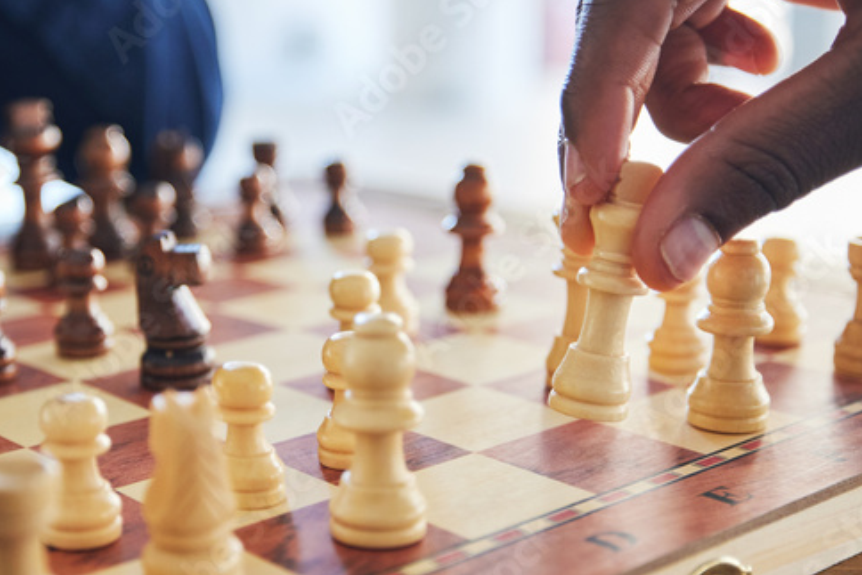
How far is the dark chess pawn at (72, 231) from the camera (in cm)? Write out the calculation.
Opposite edges: (82, 191), (54, 281)
True size ≈ 3.4 cm
Size in the image = √((82 - 54)² + (281 - 191)²) = 94 px
Focal length ≈ 1890 px
Distance from the camera = focal length · true size / size in the image = 1890 · 3.4 / 94 = 68.4 cm
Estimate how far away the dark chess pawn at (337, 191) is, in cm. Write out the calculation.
Opposite edges: (329, 162), (342, 238)
True size ≈ 3.3 cm
Size in the image = √((342 - 329)² + (238 - 162)²) = 77 px
Distance from the camera = focal length · true size / size in the image = 1890 · 3.3 / 77 = 81.0 cm
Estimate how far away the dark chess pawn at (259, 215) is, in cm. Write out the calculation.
Opposite edges: (256, 170), (256, 260)
True size ≈ 3.7 cm
Size in the image = 260 - 170 = 90 px
Distance from the camera = focal length · true size / size in the image = 1890 · 3.7 / 90 = 77.7 cm
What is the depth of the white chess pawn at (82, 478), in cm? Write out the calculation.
Opposite edges: (78, 391), (82, 550)
True size ≈ 3.8 cm
Size in the image = √((82 - 78)² + (550 - 391)²) = 159 px
Distance from the camera = focal length · true size / size in the image = 1890 · 3.8 / 159 = 45.2 cm
